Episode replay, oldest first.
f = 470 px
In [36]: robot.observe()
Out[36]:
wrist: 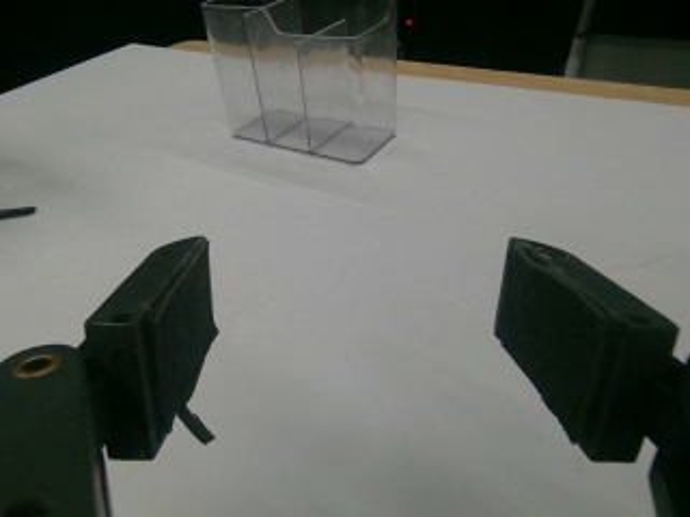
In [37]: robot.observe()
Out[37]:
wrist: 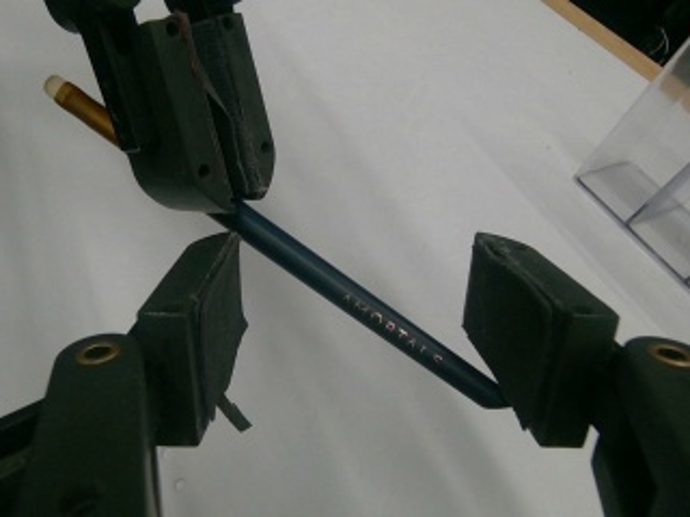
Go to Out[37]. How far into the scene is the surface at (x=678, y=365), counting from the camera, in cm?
6.6
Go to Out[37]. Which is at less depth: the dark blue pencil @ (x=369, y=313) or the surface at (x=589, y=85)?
dark blue pencil @ (x=369, y=313)
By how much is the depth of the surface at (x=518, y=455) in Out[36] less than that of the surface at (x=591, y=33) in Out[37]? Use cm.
33.1
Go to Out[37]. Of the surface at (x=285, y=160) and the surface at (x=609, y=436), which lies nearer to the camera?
surface at (x=609, y=436)
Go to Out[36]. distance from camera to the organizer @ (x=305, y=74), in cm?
30.7
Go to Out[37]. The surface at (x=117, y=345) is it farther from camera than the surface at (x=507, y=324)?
no
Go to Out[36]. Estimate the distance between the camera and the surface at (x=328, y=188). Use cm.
31.4
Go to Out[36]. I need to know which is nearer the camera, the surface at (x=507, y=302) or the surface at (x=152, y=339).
surface at (x=152, y=339)
